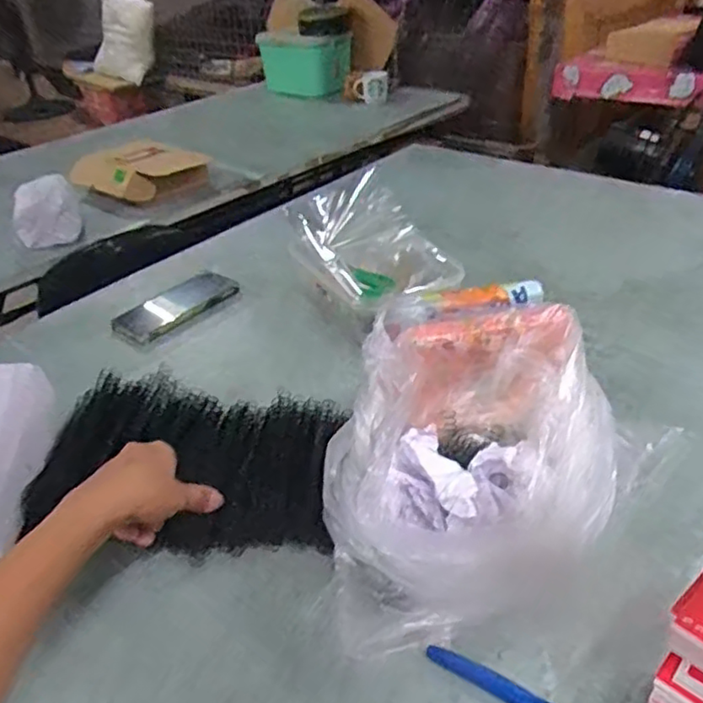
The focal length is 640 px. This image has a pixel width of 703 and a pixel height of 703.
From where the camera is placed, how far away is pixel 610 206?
3.699ft

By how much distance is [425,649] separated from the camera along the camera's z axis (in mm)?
461

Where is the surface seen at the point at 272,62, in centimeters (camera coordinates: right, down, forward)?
(-33.3, -121.9, 271.5)

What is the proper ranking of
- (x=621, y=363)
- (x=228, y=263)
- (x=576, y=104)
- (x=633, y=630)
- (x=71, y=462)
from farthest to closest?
(x=576, y=104), (x=228, y=263), (x=621, y=363), (x=71, y=462), (x=633, y=630)

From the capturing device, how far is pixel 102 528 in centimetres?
43.9

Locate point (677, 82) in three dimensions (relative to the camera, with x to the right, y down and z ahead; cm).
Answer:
(94.9, -78.5, 187.4)

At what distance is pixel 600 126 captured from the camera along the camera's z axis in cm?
207.9

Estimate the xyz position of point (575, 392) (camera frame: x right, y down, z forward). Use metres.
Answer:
(0.187, 0.034, 0.536)

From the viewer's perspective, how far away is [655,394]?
2.216 feet

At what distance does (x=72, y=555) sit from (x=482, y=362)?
0.381 meters

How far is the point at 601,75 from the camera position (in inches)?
79.01

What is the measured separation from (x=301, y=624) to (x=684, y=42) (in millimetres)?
2123

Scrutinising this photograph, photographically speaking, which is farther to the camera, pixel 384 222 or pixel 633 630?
pixel 384 222

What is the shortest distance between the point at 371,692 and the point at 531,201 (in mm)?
917

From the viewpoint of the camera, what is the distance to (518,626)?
460 mm

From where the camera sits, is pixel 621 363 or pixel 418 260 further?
pixel 418 260

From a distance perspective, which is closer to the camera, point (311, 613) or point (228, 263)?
point (311, 613)

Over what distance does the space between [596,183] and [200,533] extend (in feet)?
3.396

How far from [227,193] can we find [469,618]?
4.995 feet

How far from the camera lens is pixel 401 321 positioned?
0.612 m

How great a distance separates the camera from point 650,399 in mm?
669

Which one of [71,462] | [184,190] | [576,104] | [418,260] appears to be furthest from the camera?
[576,104]

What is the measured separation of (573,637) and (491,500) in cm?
10.9
